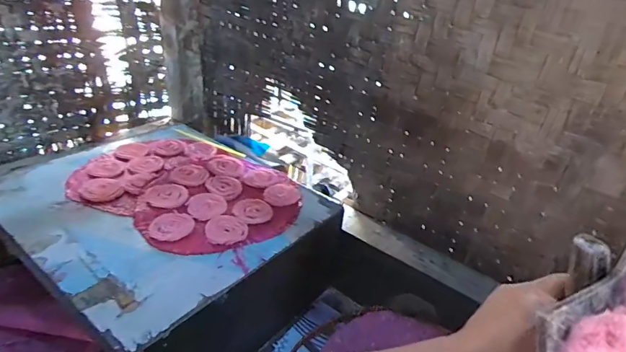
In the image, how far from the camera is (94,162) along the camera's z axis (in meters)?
0.95

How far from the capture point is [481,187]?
2.979ft

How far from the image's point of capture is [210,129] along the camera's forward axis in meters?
1.46

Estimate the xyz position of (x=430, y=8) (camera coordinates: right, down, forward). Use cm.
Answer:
(24.1, -34.2, 83.0)

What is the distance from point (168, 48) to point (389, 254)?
0.98 metres

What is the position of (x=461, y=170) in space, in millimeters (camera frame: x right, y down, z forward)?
(335, -12, 920)

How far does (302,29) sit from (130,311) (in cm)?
79.6

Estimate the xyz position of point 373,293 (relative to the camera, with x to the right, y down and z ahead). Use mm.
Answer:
(154, 298, 1028)

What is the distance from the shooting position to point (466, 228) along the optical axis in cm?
97.2

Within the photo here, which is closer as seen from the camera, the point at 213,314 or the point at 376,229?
the point at 213,314

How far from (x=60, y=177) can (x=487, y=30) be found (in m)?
0.94

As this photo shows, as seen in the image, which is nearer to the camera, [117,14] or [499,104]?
[499,104]

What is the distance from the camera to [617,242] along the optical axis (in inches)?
29.99

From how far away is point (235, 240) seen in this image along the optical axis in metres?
0.77

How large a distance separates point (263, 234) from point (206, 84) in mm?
762

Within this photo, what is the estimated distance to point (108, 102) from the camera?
1271mm

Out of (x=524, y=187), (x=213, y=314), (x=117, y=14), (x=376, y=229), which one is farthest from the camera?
(x=117, y=14)

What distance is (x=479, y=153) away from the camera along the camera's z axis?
87.3 centimetres

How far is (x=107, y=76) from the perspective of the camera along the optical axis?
1.24 meters

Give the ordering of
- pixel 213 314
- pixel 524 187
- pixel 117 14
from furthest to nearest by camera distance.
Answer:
pixel 117 14, pixel 524 187, pixel 213 314

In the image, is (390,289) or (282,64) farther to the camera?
(282,64)

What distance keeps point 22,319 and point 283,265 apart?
1.678ft

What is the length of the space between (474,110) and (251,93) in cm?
70.6
